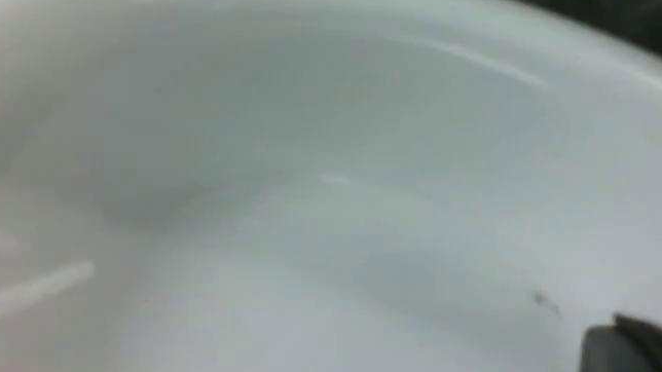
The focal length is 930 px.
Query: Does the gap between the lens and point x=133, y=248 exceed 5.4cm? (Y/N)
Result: Y
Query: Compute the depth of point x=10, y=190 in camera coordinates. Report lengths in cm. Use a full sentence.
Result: The range from the camera to point x=10, y=190 is 12.1cm.
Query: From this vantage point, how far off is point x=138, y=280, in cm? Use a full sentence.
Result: The camera is separated from point x=138, y=280 by 12.9cm.
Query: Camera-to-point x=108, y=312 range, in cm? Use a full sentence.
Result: Relative to the camera, point x=108, y=312 sits at a depth of 13.0cm.
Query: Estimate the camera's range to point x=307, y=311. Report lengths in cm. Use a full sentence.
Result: The z-distance from the camera to point x=307, y=311 is 12.5cm.
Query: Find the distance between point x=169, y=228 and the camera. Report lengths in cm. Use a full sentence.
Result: The z-distance from the camera to point x=169, y=228 is 12.7cm.
